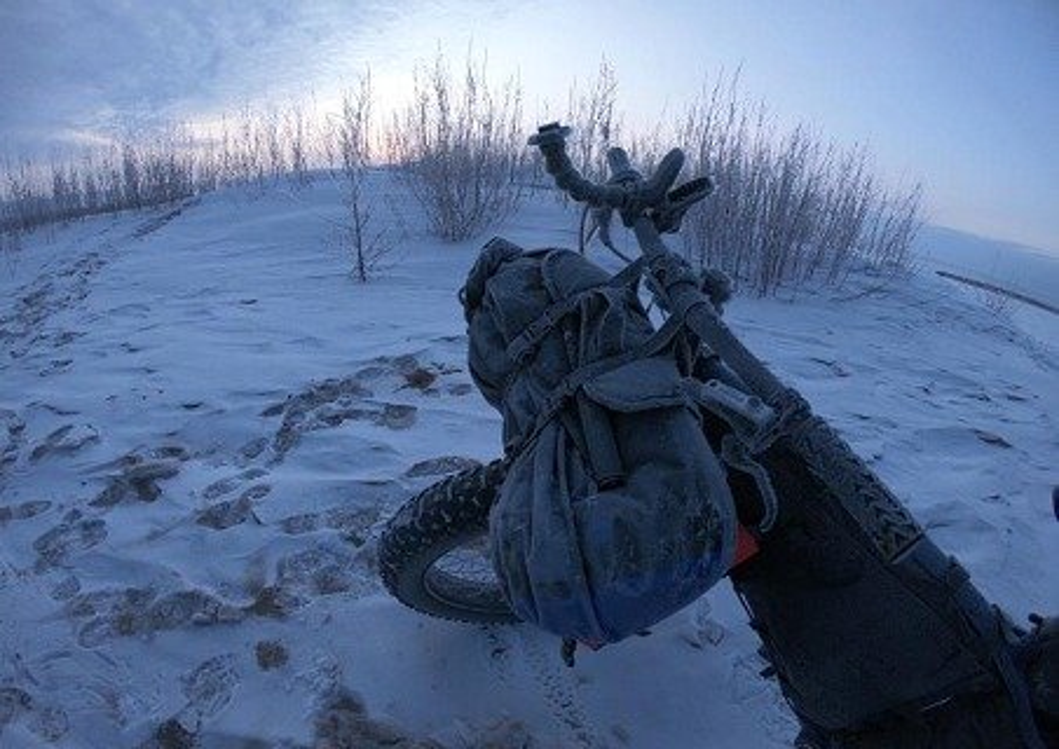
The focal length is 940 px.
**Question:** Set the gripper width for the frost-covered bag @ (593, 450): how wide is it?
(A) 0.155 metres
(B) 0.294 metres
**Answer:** (B) 0.294 metres

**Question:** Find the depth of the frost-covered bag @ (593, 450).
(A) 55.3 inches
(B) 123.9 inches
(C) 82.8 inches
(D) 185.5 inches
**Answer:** (A) 55.3 inches

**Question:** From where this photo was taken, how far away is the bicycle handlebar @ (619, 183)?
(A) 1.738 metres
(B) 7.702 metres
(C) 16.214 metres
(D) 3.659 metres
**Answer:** (A) 1.738 metres

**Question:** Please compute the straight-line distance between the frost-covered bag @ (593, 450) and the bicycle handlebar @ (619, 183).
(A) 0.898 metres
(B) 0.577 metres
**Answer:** (B) 0.577 metres

